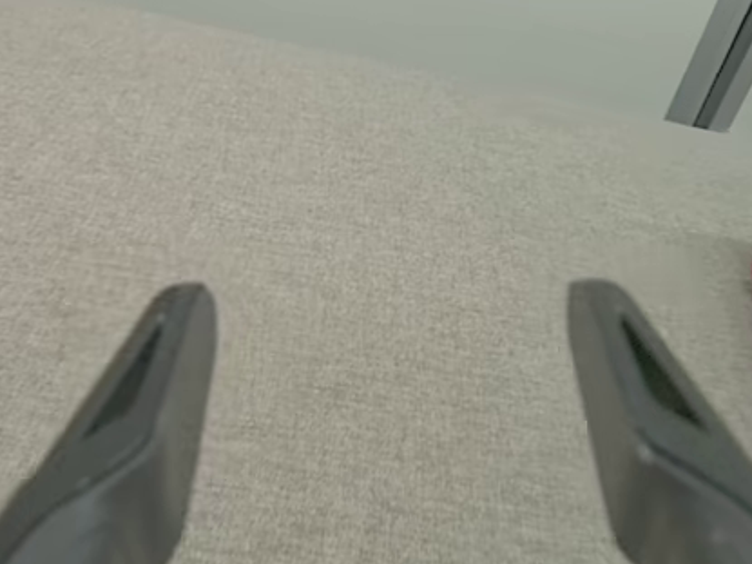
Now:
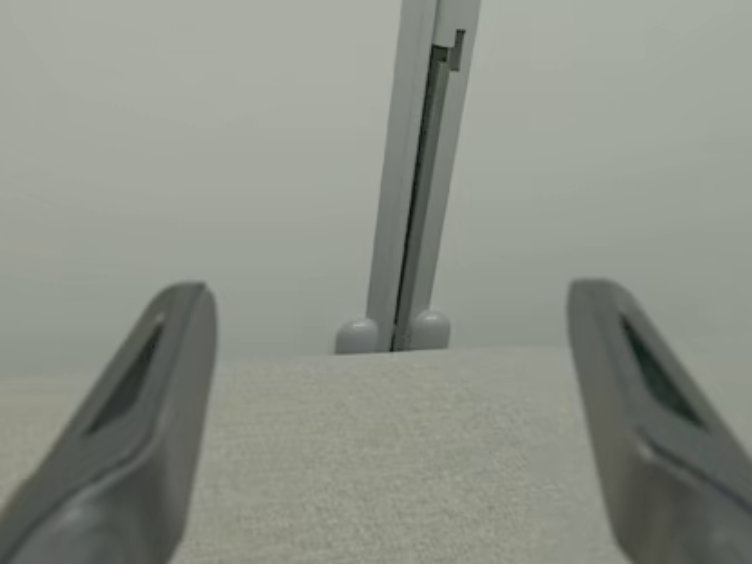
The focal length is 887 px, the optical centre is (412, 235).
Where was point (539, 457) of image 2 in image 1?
out of view
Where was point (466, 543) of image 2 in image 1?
out of view
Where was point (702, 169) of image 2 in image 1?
out of view
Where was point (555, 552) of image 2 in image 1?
out of view
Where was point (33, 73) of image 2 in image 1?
out of view
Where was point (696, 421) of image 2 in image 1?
on the gripper
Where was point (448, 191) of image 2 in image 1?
out of view
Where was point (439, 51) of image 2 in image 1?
out of view
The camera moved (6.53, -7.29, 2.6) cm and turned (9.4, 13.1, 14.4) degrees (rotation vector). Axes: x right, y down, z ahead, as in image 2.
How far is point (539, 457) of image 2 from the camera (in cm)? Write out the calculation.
Match in image 1: out of view, so can't triangulate
Estimated depth ≈ 40.6 cm
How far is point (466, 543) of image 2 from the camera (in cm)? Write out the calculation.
Match in image 1: out of view, so can't triangulate
Estimated depth ≈ 34.4 cm
